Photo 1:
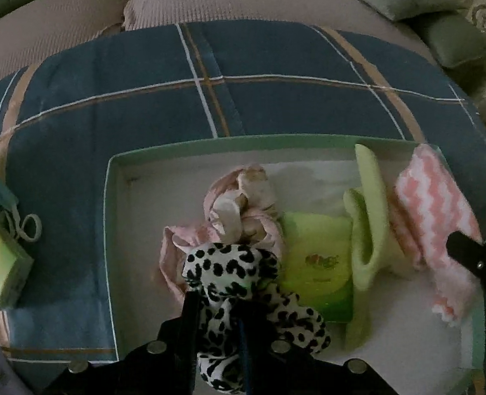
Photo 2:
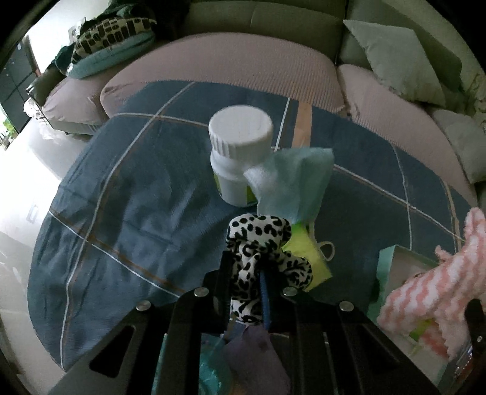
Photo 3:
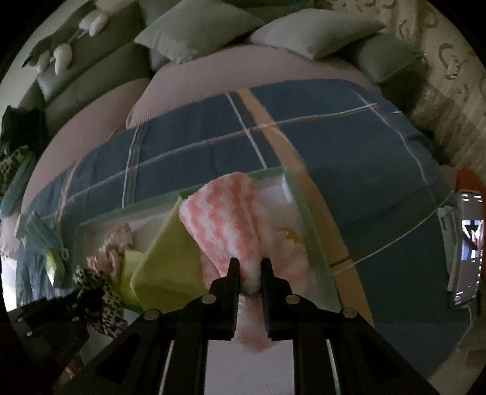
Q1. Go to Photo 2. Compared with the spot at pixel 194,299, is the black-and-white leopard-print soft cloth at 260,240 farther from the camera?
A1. Yes

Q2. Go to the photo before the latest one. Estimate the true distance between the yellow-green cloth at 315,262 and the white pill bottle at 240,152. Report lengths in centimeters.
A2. Straight line: 12.1 cm.

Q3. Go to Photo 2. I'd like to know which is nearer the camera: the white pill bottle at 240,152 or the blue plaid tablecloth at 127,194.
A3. The white pill bottle is nearer the lens.

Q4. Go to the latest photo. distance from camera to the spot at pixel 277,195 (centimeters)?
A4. 20.5 cm from the camera.

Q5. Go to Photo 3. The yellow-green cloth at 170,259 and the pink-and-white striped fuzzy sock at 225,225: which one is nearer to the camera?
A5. The pink-and-white striped fuzzy sock is closer.

